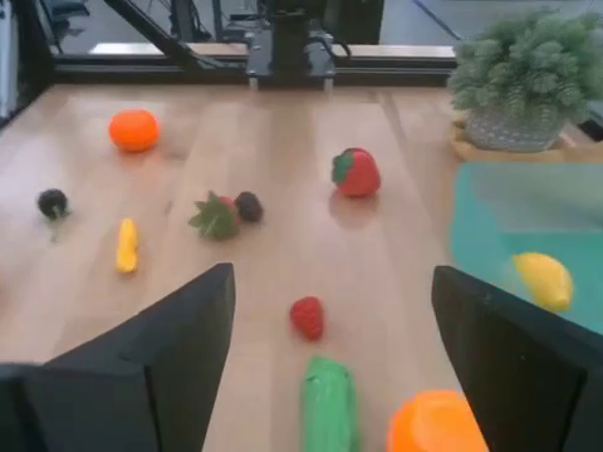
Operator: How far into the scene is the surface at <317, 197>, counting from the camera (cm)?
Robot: 39 cm
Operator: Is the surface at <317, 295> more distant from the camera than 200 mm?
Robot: Yes
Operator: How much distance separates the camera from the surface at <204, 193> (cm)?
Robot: 39 cm
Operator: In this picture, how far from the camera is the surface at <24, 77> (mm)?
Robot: 551 mm
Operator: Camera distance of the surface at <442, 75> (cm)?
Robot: 60 cm
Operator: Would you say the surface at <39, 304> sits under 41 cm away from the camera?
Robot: Yes
